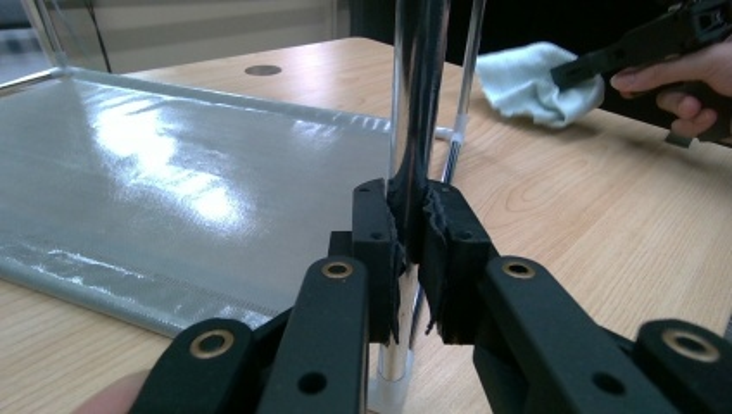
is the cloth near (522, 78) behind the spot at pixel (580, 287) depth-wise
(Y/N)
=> Y
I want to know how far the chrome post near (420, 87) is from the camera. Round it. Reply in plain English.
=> Looks like 0.08 m.
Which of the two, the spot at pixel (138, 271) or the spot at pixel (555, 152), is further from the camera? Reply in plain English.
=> The spot at pixel (555, 152) sits farther back.
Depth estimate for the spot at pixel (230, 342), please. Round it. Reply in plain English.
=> About 0.06 m from the camera.
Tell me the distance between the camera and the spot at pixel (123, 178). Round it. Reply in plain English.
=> Somewhere near 0.28 m.
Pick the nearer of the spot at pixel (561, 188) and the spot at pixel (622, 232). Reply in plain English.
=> Going with the spot at pixel (622, 232).
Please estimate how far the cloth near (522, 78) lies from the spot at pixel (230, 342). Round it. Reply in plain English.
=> My estimate is 0.42 m.
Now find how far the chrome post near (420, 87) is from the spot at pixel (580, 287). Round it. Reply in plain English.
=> Around 0.19 m.
